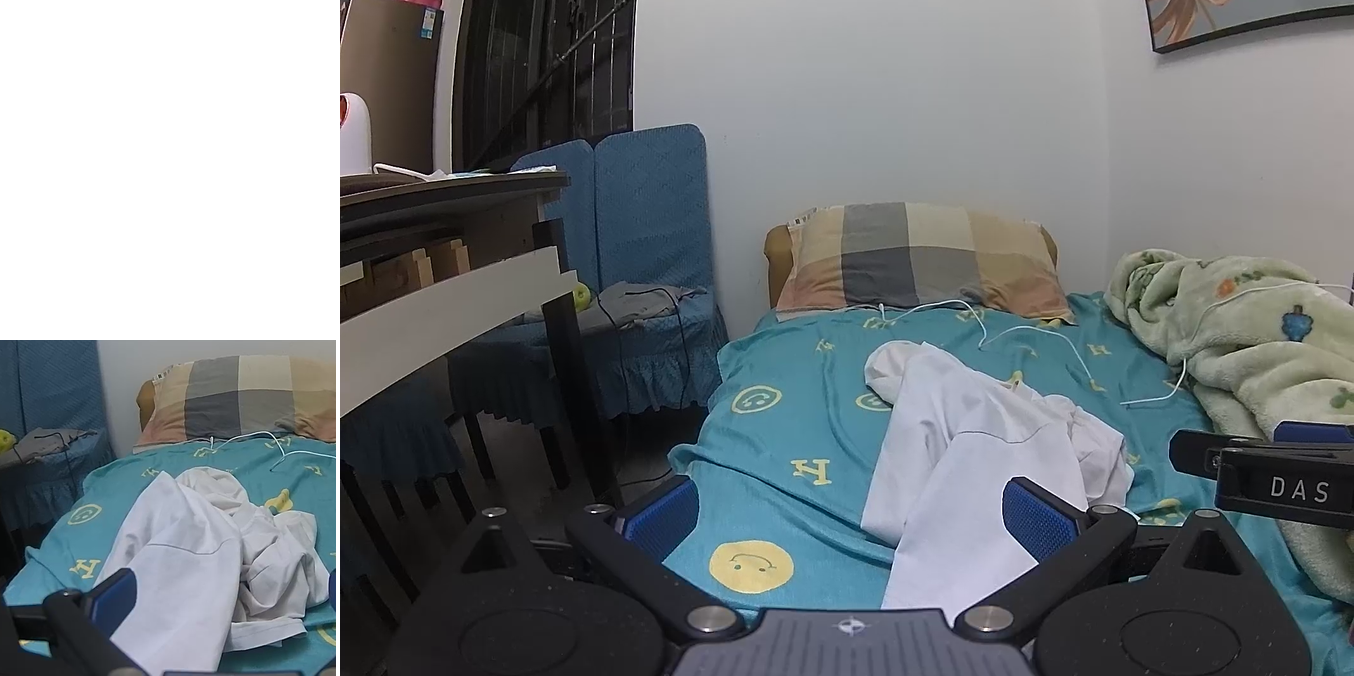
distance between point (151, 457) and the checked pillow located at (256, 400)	387 mm
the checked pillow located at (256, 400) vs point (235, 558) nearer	Point (235, 558)
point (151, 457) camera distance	965 mm
